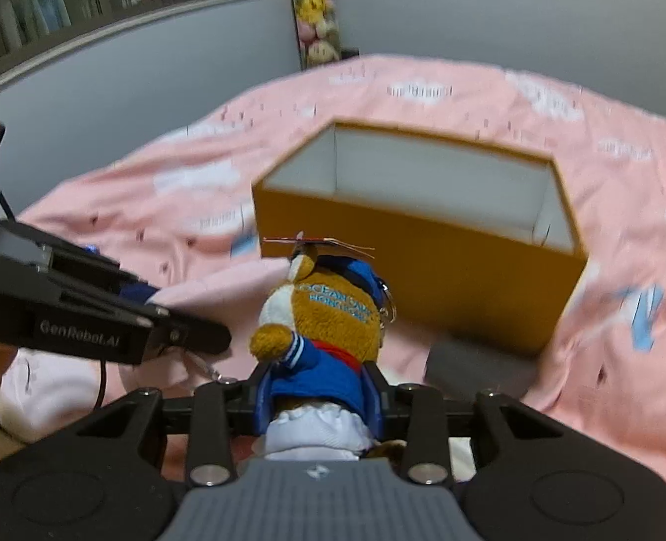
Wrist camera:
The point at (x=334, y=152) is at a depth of 49.9cm.
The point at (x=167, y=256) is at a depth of 38.3cm.
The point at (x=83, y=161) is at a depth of 118.9cm.
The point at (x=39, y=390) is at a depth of 22.8cm.
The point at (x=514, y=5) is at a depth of 145.1cm.
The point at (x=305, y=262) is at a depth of 15.5cm.
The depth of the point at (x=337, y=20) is 200.9cm.
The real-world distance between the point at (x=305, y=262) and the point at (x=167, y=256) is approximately 28.6cm.
